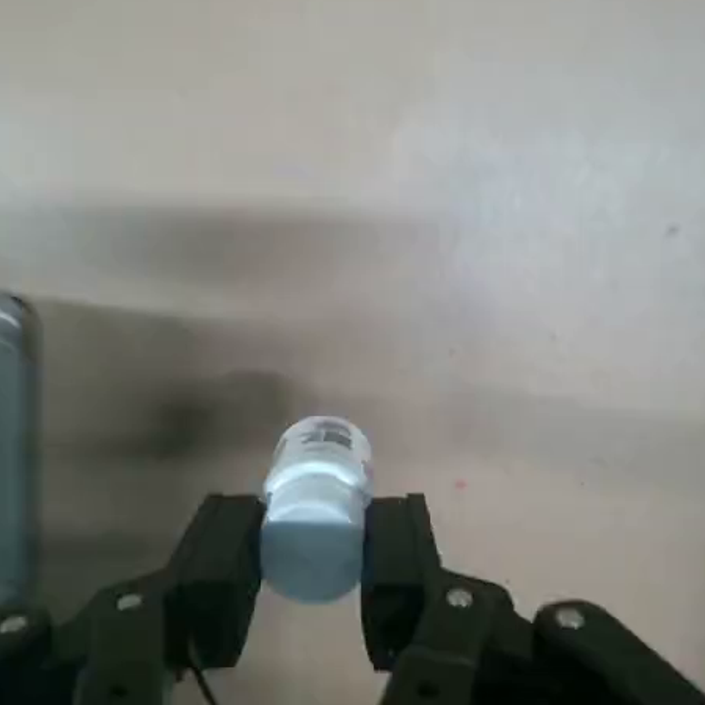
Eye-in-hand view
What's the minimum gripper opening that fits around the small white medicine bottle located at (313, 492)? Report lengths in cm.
Looks like 2.1 cm.

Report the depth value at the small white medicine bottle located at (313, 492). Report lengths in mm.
Roughly 133 mm from the viewpoint.

